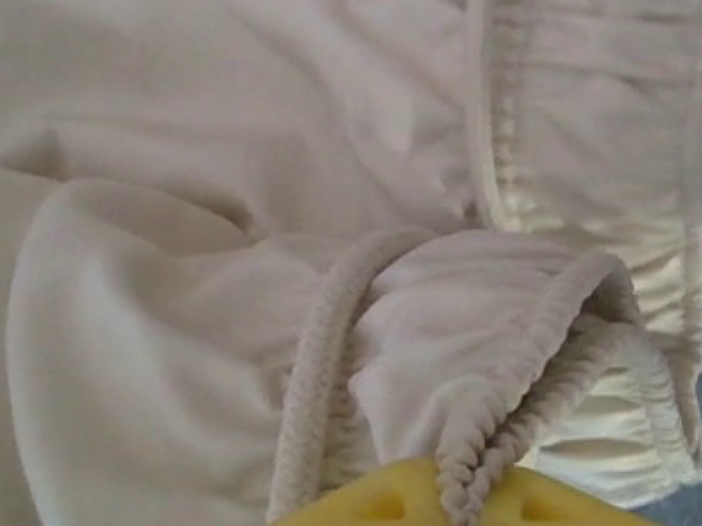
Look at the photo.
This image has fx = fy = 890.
Could you estimate how far pixel (540,75) is from the camera?
18.2 centimetres
Could you estimate how far pixel (623,243) is from the camera?
17.8 centimetres
Could you estimate how far pixel (567,150) is from the camera?
18.1 centimetres
Could you estimate how far pixel (447,497) is from the camera?
8.4 centimetres
Could you estimate how far pixel (564,98) is from the camera?
18.0 centimetres
